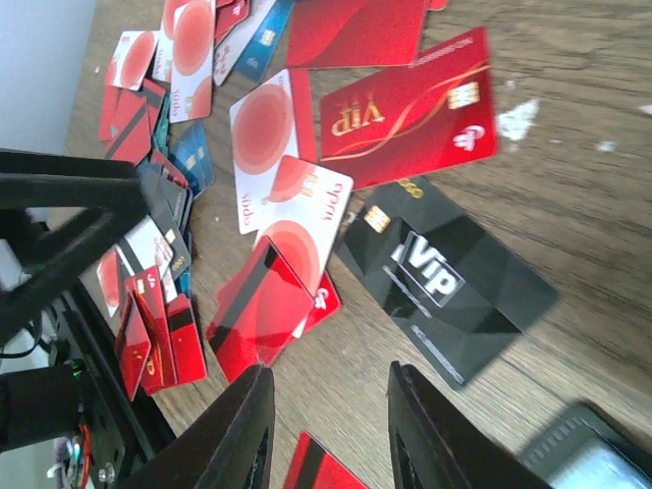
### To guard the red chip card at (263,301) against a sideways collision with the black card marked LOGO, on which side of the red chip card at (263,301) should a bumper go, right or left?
right

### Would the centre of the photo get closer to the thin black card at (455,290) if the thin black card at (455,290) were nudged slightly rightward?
no

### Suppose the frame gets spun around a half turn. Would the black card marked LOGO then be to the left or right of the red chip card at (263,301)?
left

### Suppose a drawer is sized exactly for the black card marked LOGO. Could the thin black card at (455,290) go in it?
no

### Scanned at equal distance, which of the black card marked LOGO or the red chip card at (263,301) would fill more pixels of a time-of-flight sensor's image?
the red chip card

